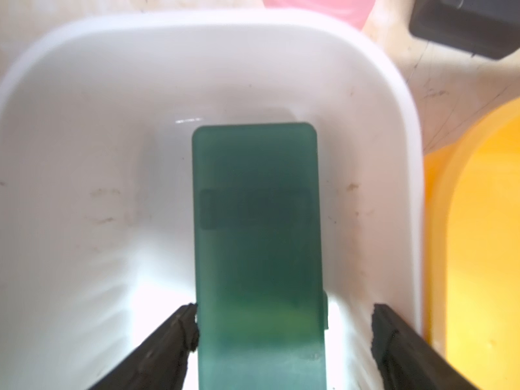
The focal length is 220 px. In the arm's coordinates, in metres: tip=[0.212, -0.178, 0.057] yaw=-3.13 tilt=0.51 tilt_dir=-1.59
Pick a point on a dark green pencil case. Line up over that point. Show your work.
Dark green pencil case: pixel (257, 219)
Going straight down, the gripper lands at: (281, 303)
Error right in the image ≈ -0.013 m
Error up in the image ≈ 0.038 m
Image right, in the arm's axes = (cos(yaw), sin(yaw)) = (cos(-3.13), sin(-3.13)) = (-1.000, -0.012)
Image up, in the arm's axes = (-sin(yaw), cos(yaw)) = (0.012, -1.000)
Move = error right × image right + error up × image up = -0.013 × (-1.000, -0.012) + 0.038 × (0.012, -1.000) = (0.013, -0.038) m
Goal = tip + move = (0.212, -0.178) + (0.013, -0.038) = (0.225, -0.216) m
Distance to move = √(0.013² + (-0.038)²) = 0.040 m
Already lined up (within 0.02 m)? 0.040 ≥ 0.02, so no
